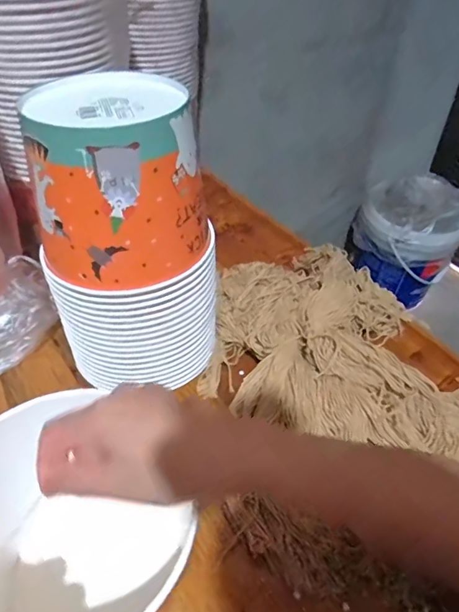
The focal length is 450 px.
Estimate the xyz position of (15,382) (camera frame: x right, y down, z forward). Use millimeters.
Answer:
(-235, 84, 498)

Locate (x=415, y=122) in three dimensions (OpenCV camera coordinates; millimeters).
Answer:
(636, -626, 1543)

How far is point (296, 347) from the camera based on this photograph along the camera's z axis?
1.548 feet

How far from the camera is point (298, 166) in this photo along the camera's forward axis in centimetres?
172.1

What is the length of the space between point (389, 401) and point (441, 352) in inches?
5.66

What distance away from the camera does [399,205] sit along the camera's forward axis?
142.7cm

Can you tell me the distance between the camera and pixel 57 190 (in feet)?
1.115

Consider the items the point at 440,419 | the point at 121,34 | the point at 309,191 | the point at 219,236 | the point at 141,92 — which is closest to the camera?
the point at 141,92

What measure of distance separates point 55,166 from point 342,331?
316mm

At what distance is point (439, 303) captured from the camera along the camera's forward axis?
5.497ft

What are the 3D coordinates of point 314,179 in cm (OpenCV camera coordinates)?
(32.1, -47.7, 170.1)

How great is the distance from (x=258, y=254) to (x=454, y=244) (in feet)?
3.263

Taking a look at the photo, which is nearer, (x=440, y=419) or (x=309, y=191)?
(x=440, y=419)

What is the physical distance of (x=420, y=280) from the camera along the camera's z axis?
1412 mm

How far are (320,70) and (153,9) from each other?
40.00 inches

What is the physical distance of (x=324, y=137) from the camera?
1590mm

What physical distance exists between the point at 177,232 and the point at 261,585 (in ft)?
0.952

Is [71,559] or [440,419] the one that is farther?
[440,419]

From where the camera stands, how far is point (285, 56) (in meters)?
1.509

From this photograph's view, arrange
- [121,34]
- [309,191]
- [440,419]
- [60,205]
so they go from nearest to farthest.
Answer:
[60,205] → [440,419] → [121,34] → [309,191]

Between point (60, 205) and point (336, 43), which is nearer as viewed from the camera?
point (60, 205)

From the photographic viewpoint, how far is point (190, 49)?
0.714 metres

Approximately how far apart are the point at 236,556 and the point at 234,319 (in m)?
0.251
